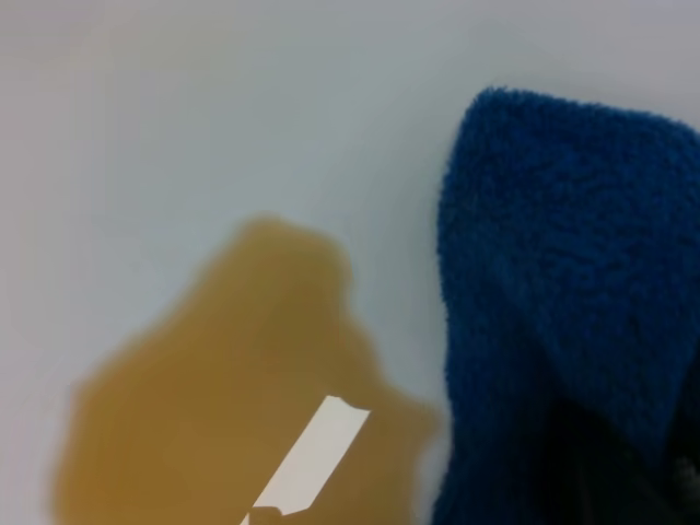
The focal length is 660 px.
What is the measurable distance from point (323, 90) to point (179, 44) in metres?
0.029

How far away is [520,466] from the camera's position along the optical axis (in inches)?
4.66

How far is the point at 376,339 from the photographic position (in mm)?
125

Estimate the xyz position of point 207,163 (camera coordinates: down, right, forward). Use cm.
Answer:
(-2.0, -2.6, 12.6)

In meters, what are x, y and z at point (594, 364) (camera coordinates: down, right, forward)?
(0.017, 0.045, 0.121)

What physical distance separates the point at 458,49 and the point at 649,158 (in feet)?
0.137

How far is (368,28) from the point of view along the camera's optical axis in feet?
0.427

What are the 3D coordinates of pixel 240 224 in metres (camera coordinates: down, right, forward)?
(-0.008, -0.020, 0.126)

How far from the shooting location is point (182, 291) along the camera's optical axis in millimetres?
124

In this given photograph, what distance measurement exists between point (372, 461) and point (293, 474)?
15 millimetres

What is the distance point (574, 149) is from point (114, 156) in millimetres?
88

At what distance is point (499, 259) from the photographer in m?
0.126

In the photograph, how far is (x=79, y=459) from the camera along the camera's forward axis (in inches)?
4.80

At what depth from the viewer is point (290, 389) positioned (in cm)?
12.2

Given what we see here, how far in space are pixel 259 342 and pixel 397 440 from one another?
0.031 m

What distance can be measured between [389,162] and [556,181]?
0.032 metres

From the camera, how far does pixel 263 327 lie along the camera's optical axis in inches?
4.94

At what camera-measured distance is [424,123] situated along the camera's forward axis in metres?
0.129
